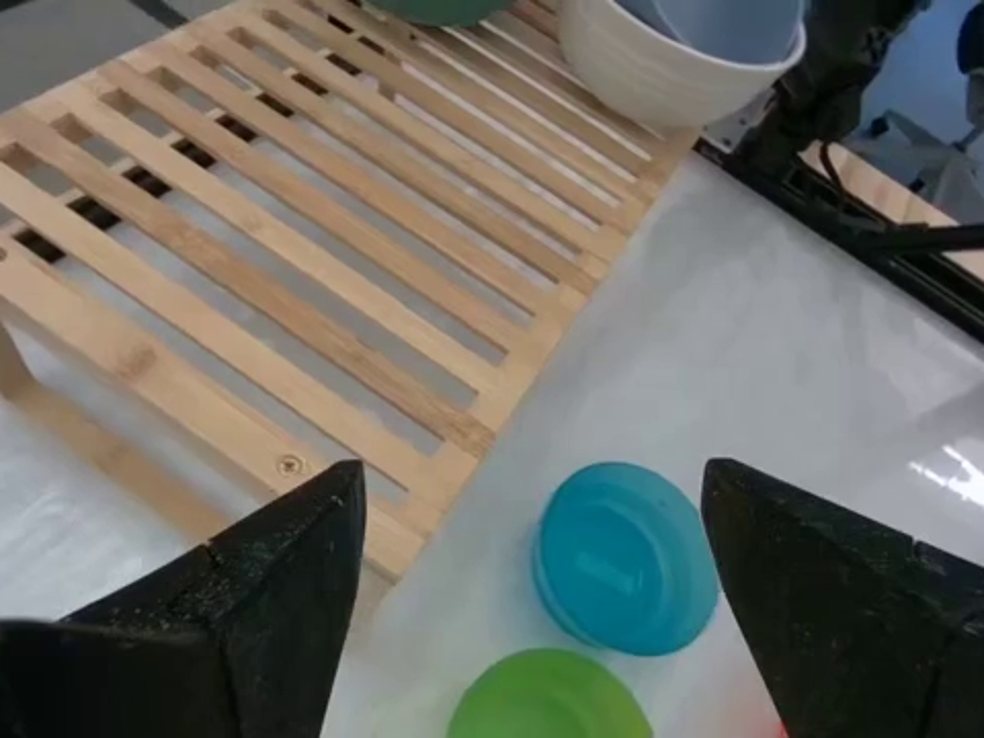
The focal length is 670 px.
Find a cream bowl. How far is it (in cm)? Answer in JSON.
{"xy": [654, 60], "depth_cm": 35.6}
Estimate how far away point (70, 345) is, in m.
0.242
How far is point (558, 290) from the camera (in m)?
0.320
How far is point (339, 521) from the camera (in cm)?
8.9
